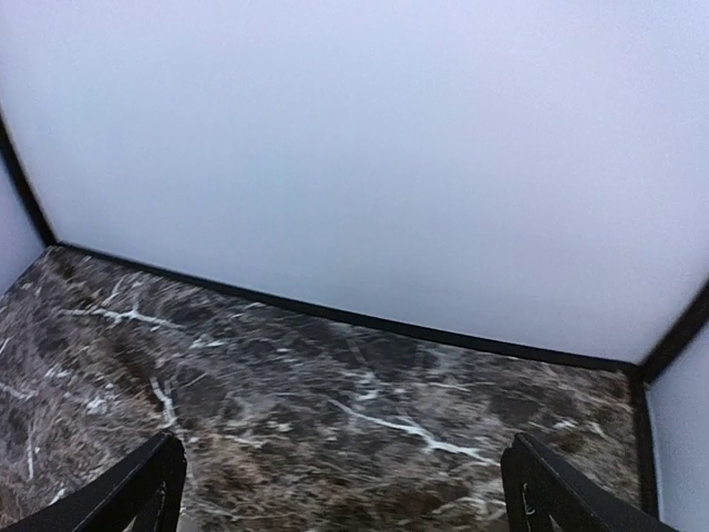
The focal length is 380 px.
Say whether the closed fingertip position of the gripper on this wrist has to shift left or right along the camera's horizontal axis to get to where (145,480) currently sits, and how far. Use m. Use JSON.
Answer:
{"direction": "left", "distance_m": 0.047}

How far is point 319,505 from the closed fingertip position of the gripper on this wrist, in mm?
315

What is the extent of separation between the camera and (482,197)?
0.384 metres

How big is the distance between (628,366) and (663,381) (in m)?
0.071

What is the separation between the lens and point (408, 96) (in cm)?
33.9

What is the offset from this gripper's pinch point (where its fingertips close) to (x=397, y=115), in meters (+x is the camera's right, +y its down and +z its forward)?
(0.052, -0.202, 0.260)

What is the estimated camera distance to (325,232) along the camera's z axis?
47.4 cm

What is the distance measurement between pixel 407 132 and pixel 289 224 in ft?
0.643

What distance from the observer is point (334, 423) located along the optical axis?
1.350 ft

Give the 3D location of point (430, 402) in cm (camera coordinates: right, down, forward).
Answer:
(10.4, 16.3, 42.9)

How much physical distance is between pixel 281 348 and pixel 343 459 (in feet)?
0.563

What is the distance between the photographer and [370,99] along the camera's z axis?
35.0 cm

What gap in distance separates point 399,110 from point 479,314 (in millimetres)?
287

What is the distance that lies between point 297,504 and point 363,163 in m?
0.370

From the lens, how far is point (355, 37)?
31.3 centimetres

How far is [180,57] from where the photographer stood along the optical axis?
1.196 feet

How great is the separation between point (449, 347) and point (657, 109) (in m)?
0.384

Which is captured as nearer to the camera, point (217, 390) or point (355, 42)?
point (355, 42)

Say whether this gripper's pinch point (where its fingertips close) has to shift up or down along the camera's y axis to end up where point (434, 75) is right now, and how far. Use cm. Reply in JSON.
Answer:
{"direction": "up", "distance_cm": 23.0}

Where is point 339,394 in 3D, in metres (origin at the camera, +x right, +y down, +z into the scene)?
(-0.005, 0.153, 0.440)

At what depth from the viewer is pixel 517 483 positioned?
84mm

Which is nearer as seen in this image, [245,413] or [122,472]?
[122,472]

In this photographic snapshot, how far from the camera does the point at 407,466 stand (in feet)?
1.219

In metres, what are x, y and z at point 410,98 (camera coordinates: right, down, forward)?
(0.064, -0.163, 0.338)

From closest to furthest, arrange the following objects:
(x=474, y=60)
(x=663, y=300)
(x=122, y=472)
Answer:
(x=122, y=472) → (x=474, y=60) → (x=663, y=300)

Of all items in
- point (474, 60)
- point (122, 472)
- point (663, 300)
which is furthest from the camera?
point (663, 300)

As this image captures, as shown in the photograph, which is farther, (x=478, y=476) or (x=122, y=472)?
(x=478, y=476)
